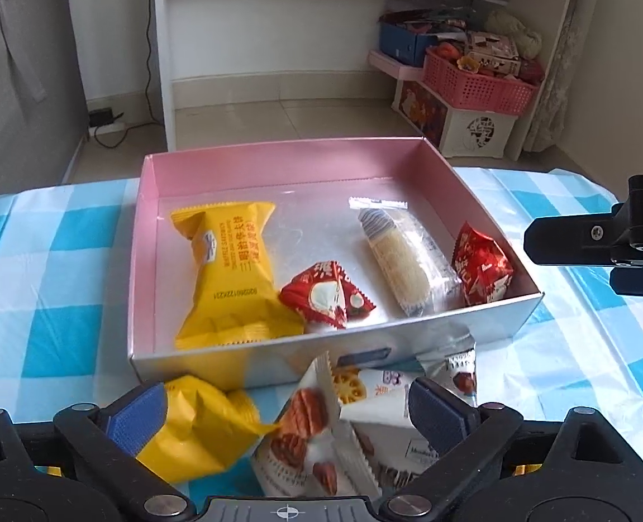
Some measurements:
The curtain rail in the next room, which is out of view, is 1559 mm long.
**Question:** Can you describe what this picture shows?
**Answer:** A robot gripper is in front of a pink and white box holding several wrapped snacks, with more snack packets lying outside it on a checked cloth.

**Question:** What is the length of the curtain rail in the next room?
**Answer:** 1559 mm

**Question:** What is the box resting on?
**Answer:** A blue and white checked cloth

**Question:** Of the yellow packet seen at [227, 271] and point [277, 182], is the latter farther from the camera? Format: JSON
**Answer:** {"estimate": true}

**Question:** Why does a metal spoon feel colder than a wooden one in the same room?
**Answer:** Metal conducts heat away from your hand faster than wood does.

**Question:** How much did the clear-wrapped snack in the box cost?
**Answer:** The photo doesn't show its price, so I can't tell.

